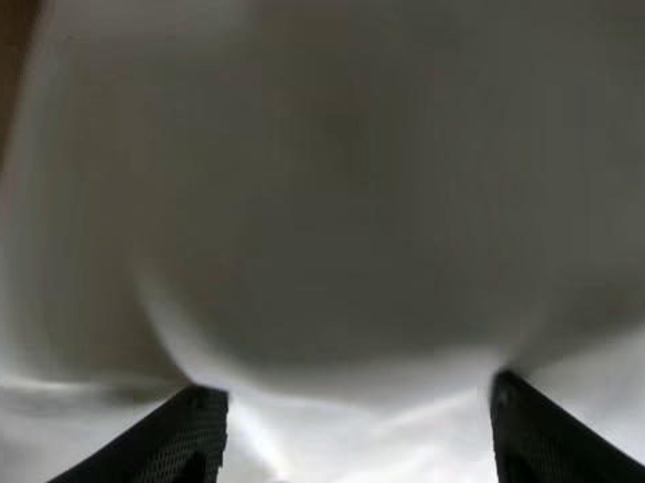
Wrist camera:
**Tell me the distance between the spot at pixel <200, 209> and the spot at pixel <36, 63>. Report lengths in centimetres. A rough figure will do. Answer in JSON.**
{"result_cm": 4}

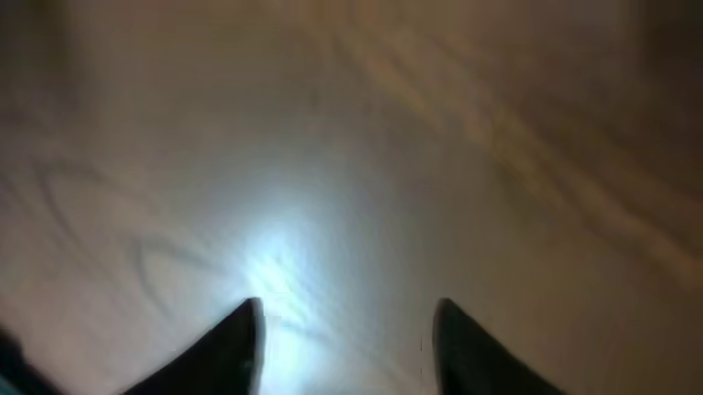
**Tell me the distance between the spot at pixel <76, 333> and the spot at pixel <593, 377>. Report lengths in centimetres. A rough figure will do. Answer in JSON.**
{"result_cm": 42}

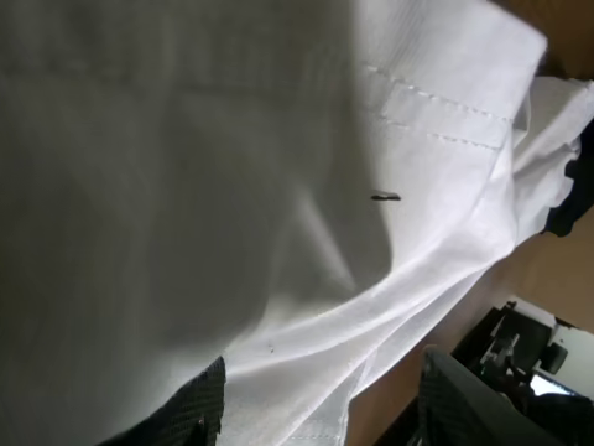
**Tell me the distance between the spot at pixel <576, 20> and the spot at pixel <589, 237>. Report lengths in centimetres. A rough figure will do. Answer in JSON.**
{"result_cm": 76}

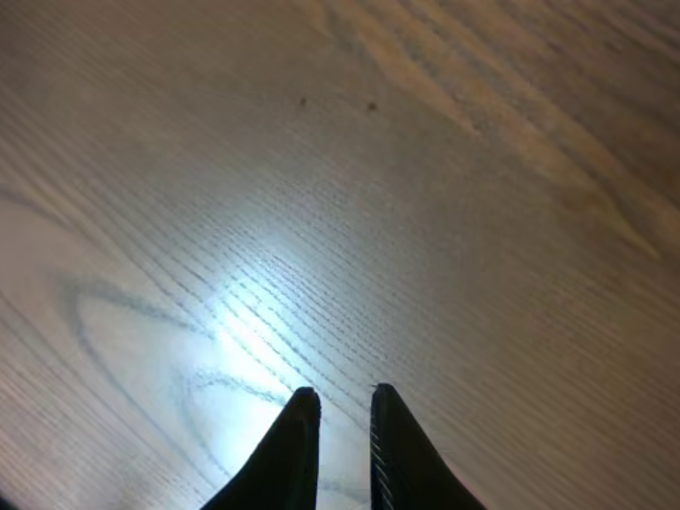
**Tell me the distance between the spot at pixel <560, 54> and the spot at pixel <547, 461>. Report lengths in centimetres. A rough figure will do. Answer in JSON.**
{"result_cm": 21}

